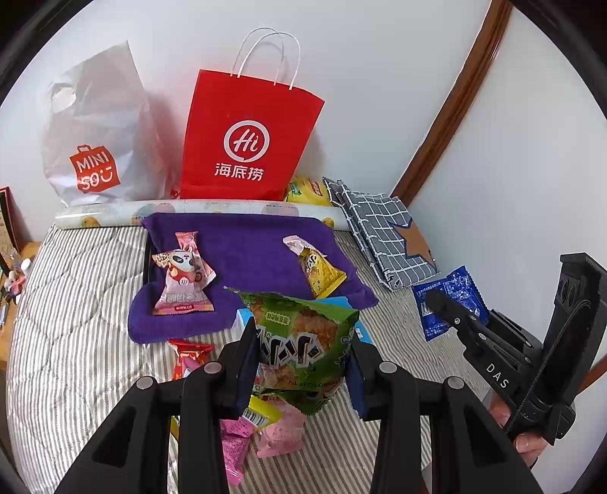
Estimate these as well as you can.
The green snack packet at (304, 342) lies at roughly 86 millimetres from the camera.
The picture puts the red wrapper at (190, 355) at a depth of 213 millimetres.
The yellow packet at (319, 270) has a depth from the camera of 362 millimetres.
distance from the purple towel at (247, 243) to the green snack packet at (304, 342) is roughly 339 millimetres
